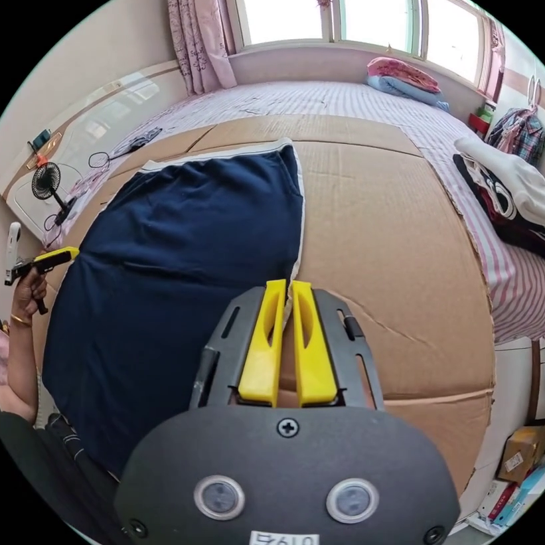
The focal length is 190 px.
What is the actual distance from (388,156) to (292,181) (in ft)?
0.84

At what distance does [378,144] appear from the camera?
35.5 centimetres

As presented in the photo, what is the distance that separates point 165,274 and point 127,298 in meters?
0.08

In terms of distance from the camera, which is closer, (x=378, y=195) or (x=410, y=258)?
(x=410, y=258)

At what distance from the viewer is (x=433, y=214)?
0.742 feet

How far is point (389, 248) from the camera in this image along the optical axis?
207mm

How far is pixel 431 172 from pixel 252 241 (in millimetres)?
421

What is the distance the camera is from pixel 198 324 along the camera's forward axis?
0.634 ft

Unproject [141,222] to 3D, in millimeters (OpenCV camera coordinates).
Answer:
(-252, -99, 305)

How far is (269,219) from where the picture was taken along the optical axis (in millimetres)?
250

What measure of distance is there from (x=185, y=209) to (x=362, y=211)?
0.940 ft

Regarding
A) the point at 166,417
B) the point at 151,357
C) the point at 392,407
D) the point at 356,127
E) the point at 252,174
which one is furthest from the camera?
the point at 356,127

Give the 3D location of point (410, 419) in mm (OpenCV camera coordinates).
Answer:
(131, 141, 112)

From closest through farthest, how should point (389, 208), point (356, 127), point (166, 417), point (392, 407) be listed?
point (392, 407), point (166, 417), point (389, 208), point (356, 127)

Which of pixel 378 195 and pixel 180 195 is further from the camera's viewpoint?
pixel 180 195

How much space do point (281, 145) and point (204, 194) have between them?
188 mm

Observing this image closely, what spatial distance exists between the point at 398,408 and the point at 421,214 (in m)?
0.27

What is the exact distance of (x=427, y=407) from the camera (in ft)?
0.37

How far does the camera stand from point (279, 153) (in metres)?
0.33

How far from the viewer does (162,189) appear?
1.155ft

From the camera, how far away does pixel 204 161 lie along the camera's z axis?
14.12 inches

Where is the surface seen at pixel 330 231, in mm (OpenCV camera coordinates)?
(74, -54, 233)

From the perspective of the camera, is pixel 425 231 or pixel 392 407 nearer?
pixel 392 407
